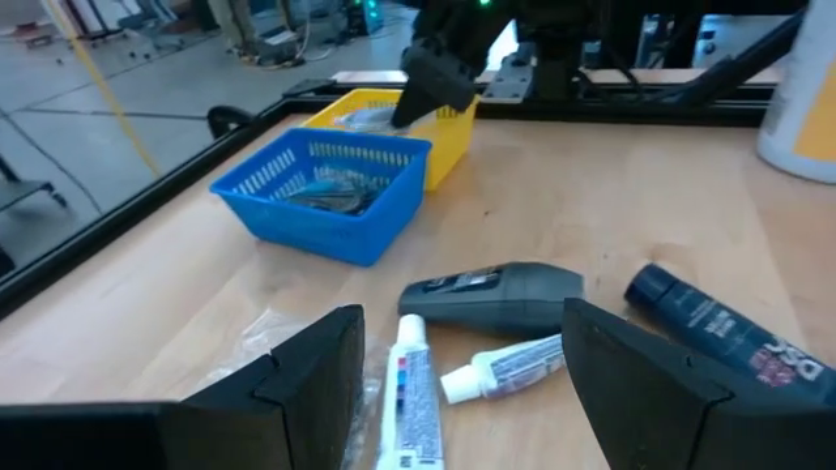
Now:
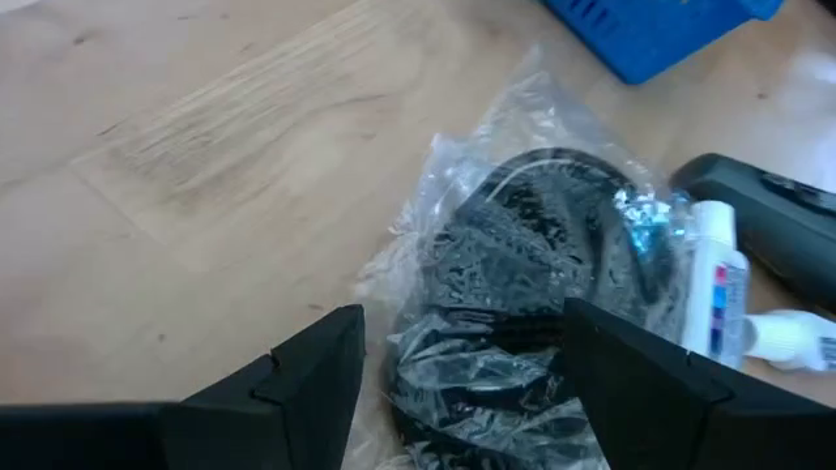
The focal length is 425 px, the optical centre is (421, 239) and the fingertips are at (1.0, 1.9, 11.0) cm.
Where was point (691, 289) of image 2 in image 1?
[386, 378]
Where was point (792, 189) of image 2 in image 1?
[441, 285]
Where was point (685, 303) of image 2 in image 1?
[383, 389]
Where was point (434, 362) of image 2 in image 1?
out of view
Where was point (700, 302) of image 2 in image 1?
[390, 385]
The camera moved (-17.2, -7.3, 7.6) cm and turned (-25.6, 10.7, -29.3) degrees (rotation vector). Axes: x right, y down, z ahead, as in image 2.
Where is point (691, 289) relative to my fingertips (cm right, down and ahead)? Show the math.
Match in image 1: (386, 378)
Lens distortion: small
With the camera's turn undone = (386, 378) rotated by (25.6, -10.7, 29.3) degrees = (292, 136)
Disparity in x = 292 − 691 = -399 px
Pixels from centre = 292 − 421 = -129 px
Depth = (focal length × move right − pixels from centre × move ahead) / disparity = (425 × (-17.2) − (-129) × 7.6) / (-399) = (-7310 − (-980.4)) / (-399) = -6329.6 / (-399) = 15.9 cm
Right of the camera = (x − centre x) × depth / focal length = (691 − 421) × 15.9 / 425 = 10.1 cm
Down from the camera = (y − centre y) × depth / focal length = (289 − 239) × 15.9 / 425 = 1.9 cm
Offset = (right, down, depth) − fingertips = (10.1, 1.9, 15.9) − (1.0, 1.9, 11.0) = (9.1, 0.0, 4.9) cm
Between the fingers? no
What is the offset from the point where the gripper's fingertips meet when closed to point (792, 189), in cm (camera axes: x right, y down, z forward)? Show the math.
Match in image 1: (441, 285)
Lens distortion: small
With the camera's turn undone = (441, 285) rotated by (25.6, -10.7, 29.3) degrees = (386, 80)
Disparity in x = 386 − 792 = -406 px
Pixels from centre = 386 − 421 = -35 px
Depth = (focal length × move right − pixels from centre × move ahead) / disparity = (425 × (-17.2) − (-35) × 7.6) / (-406) = (-7310 − (-266)) / (-406) = -7044 / (-406) = 17.3 cm
Right of the camera ≈ 15.3 cm
Down from the camera ≈ -2.1 cm
Offset = (right, down, depth) − fingertips = (15.3, -2.1, 17.3) − (1.0, 1.9, 11.0) = (14.3, -4.0, 6.3) cm
Between the fingers? no
